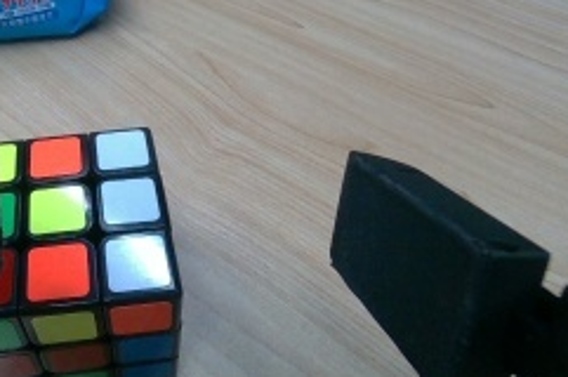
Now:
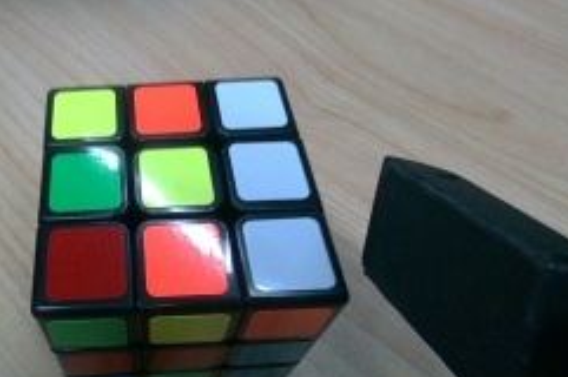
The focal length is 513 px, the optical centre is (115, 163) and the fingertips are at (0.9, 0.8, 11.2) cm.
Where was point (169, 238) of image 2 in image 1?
[48, 256]
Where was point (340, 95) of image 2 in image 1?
[236, 137]
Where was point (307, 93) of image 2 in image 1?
[208, 137]
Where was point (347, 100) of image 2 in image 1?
[241, 141]
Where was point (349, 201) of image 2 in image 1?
[237, 225]
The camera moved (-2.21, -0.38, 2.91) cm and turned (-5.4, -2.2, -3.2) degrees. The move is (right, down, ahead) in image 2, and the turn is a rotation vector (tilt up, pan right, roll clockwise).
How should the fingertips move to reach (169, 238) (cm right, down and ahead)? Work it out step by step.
Match in image 1: (48, 256)
Lens distortion: small
Without the rotation = (48, 256) rotated by (5.4, 2.2, 3.2) degrees = (65, 203)
Shift in x = 65 - 169 = -104 px
Pixels from centre = 65 - 115 = -50 px
Depth = (focal length · move right - pixels from centre · move ahead) / shift = (513 · (-2.21) - (-50) · 2.91) / (-104) = (-1133.73 - (-145.5)) / (-104) = -988.23 / (-104) = 9.5 cm
Right of the camera = (x - centre x) · depth / focal length = (169 - 115) · 9.5 / 513 = 1.0 cm
Down from the camera = (y - centre y) · depth / focal length = (238 - 163) · 9.5 / 513 = 1.4 cm
From the fingertips = (right, down, depth) - fingertips = (1.0, 1.4, 9.5) - (0.9, 0.8, 11.2) = (0.1, 0.6, -1.7) cm
Between the fingers? yes
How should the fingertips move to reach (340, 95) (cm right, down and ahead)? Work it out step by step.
Match in image 1: (236, 137)
Lens distortion: small
Without the rotation = (236, 137) rotated by (5.4, 2.2, 3.2) degrees = (261, 95)
Shift in x = 261 - 340 = -79 px
Pixels from centre = 261 - 115 = 146 px
Depth = (focal length · move right - pixels from centre · move ahead) / shift = (513 · (-2.21) - 146 · 2.91) / (-79) = (-1133.73 - 424.86) / (-79) = -1558.59 / (-79) = 19.7 cm
Right of the camera = (x - centre x) · depth / focal length = (340 - 115) · 19.7 / 513 = 8.6 cm
Down from the camera = (y - centre y) · depth / focal length = (95 - 163) · 19.7 / 513 = -2.6 cm
From the fingertips = (right, down, depth) - fingertips = (8.6, -2.6, 19.7) - (0.9, 0.8, 11.2) = (7.7, -3.4, 8.5) cm
Between the fingers? no
